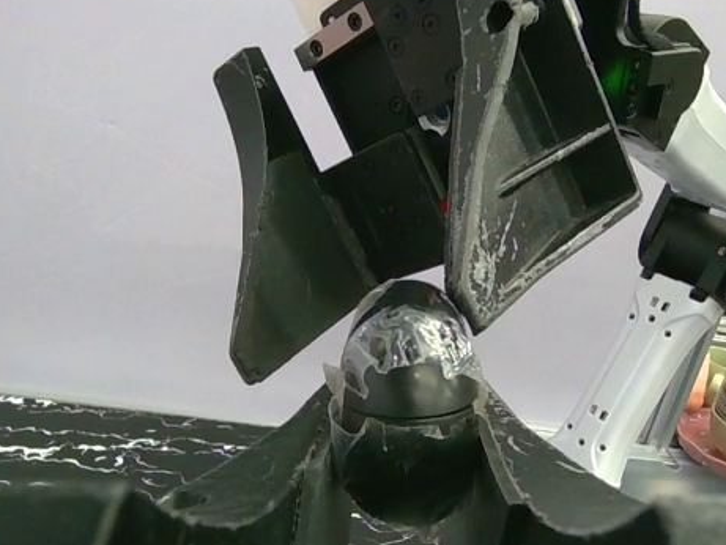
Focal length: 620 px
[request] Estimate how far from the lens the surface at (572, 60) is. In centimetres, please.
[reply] 17.0 cm
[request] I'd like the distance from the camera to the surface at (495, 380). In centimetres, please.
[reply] 85.1 cm
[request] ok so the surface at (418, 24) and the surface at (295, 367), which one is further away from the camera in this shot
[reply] the surface at (295, 367)
